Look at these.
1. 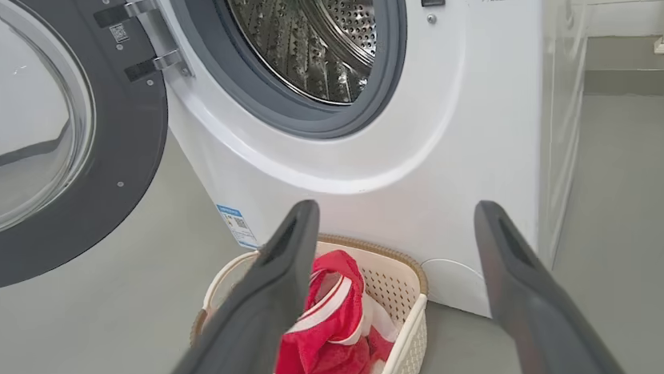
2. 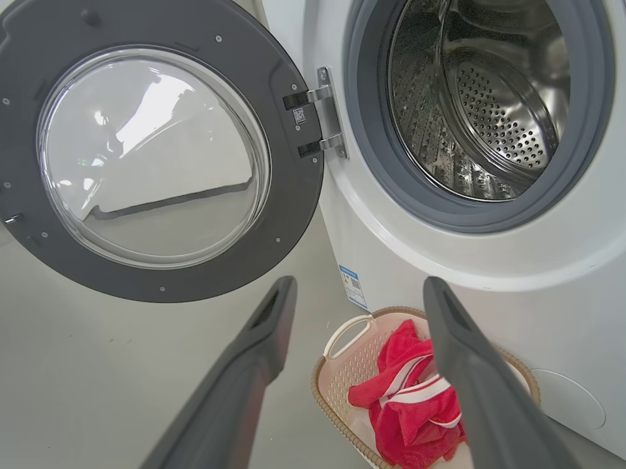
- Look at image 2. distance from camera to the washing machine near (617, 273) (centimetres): 26.3
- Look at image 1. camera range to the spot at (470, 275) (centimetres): 49.4
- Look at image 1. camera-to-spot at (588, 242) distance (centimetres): 59.7
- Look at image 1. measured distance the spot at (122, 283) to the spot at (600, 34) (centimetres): 129.4
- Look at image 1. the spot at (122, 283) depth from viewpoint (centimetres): 87.3
